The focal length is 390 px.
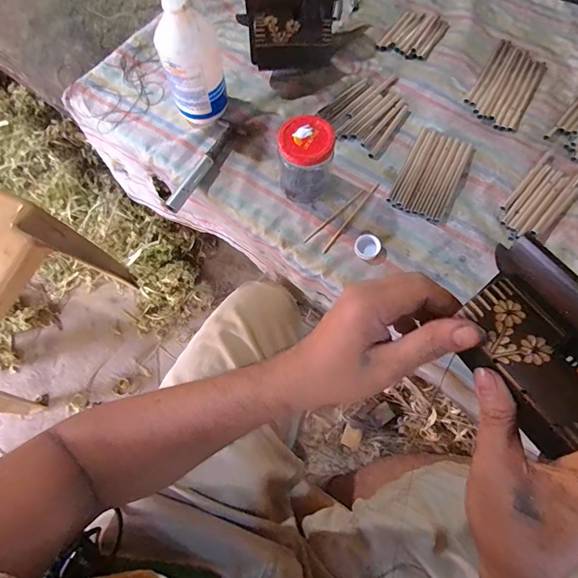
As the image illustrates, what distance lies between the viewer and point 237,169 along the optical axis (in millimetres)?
532

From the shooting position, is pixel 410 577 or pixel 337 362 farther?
pixel 410 577

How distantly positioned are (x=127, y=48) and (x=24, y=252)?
1.225 ft

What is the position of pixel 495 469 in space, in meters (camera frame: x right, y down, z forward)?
(0.121, 0.106, 0.230)

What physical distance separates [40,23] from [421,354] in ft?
2.572

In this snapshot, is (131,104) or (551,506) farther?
(131,104)

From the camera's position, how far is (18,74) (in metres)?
0.684

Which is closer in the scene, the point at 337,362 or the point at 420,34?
the point at 337,362

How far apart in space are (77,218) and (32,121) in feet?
0.906

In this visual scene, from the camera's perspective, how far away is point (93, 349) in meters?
0.999

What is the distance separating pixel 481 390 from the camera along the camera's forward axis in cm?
25.1

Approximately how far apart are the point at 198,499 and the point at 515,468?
1.105 feet

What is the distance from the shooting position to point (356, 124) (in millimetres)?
551

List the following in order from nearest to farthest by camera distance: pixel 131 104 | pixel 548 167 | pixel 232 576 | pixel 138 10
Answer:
pixel 232 576 → pixel 548 167 → pixel 131 104 → pixel 138 10

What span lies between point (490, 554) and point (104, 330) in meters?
0.980

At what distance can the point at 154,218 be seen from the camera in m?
0.996

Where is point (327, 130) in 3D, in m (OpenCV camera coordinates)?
(0.045, -0.182, 0.447)

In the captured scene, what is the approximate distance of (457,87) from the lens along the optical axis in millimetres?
558

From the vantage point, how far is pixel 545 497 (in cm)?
21.0

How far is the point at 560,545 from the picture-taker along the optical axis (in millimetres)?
207

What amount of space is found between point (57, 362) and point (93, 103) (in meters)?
0.685

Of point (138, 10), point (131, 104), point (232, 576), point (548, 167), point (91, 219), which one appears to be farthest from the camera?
point (91, 219)

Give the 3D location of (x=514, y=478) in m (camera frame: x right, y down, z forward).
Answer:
(0.128, 0.108, 0.222)
